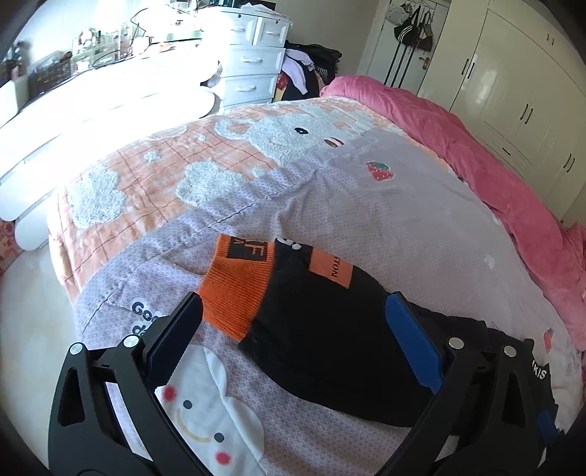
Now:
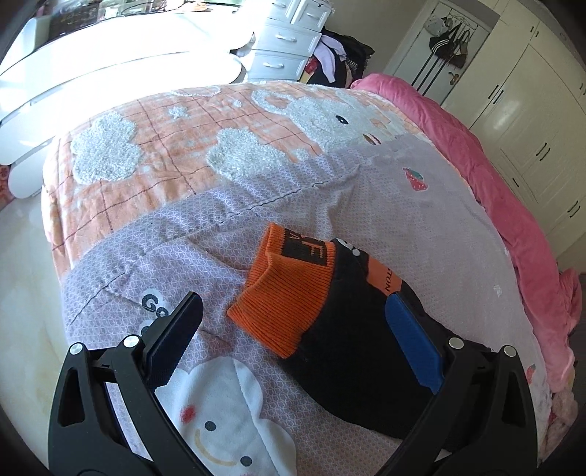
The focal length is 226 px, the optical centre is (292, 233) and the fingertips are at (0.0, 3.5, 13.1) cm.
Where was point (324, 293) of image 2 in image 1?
[264, 283]
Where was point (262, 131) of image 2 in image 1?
[223, 159]
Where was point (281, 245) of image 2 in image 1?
[226, 250]
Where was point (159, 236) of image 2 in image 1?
[142, 258]
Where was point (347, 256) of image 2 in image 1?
[285, 250]
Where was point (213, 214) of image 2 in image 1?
[181, 236]
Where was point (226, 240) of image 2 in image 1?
[191, 254]
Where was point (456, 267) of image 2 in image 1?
[432, 246]
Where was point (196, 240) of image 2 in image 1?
[168, 256]
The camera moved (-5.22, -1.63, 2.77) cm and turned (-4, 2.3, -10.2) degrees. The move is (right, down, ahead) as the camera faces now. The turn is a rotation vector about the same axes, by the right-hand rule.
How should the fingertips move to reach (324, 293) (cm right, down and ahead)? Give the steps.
Same point in image 1: (264, 283)
Lens distortion: small
Without the rotation = (264, 283) rotated by (4, -2.3, 10.2) degrees = (248, 261)
Disparity in x = 248 - 324 = -76 px
Pixels from centre = 248 - 292 = -44 px
Depth = (focal length · move right - pixels from centre · move ahead) / disparity = (226 · (-5.22) - (-44) · 2.77) / (-76) = (-1179.72 - (-121.88)) / (-76) = -1057.84 / (-76) = 13.9 cm
Right of the camera = (x - centre x) · depth / focal length = (324 - 292) · 13.9 / 226 = 2.0 cm
Down from the camera = (y - centre y) · depth / focal length = (293 - 233) · 13.9 / 226 = 3.7 cm
Offset = (right, down, depth) - fingertips = (2.0, 3.7, 13.9) - (0.0, 3.5, 13.1) = (2.0, 0.2, 0.8) cm
Would closing now pinch that exact spot? maybe
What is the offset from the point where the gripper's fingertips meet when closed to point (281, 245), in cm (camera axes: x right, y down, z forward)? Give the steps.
Same point in image 1: (226, 250)
Lens distortion: small
Without the rotation = (226, 250) rotated by (4, -2.3, 10.2) degrees = (216, 221)
Disparity in x = 216 - 281 = -65 px
Pixels from centre = 216 - 292 = -76 px
Depth = (focal length · move right - pixels from centre · move ahead) / disparity = (226 · (-5.22) - (-76) · 2.77) / (-65) = (-1179.72 - (-210.52)) / (-65) = -969.2 / (-65) = 14.9 cm
Right of the camera = (x - centre x) · depth / focal length = (281 - 292) · 14.9 / 226 = -0.7 cm
Down from the camera = (y - centre y) · depth / focal length = (245 - 233) · 14.9 / 226 = 0.8 cm
Offset = (right, down, depth) - fingertips = (-0.7, 0.8, 14.9) - (0.0, 3.5, 13.1) = (-0.7, -2.7, 1.8) cm
Would closing now pinch that exact spot? no
